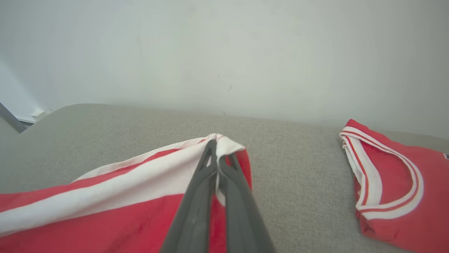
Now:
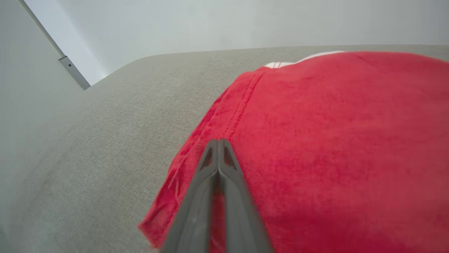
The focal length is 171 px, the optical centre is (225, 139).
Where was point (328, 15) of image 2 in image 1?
[227, 91]
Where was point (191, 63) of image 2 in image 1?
[102, 137]
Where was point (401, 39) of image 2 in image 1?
[280, 113]
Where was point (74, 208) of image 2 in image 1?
out of view
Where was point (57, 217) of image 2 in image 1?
out of view
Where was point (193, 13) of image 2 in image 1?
[120, 73]
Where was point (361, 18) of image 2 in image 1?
[251, 96]
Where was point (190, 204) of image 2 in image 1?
on the gripper
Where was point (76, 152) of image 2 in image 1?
out of view
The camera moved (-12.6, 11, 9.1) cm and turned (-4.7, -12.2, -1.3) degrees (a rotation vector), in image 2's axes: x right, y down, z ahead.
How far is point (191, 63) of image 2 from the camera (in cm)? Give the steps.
In image 1: (102, 137)
Lens distortion: small
Without the rotation = (102, 137) rotated by (4.7, 12.2, 1.3) degrees = (150, 122)
Parallax in y = 122 − 63 = 59 px
Pixels from centre = 122 − 139 = -17 px
Depth = (focal length × move down − pixels from centre × move ahead) ÷ parallax = (171 × 11 − (-17) × 9.1) ÷ 59 = (1881 − (-154.7)) ÷ 59 = 2035.7 ÷ 59 = 34.5 cm
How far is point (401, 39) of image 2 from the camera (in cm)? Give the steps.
In image 1: (280, 113)
Lens distortion: too large to triangulate
Depth ≈ 35.8 cm
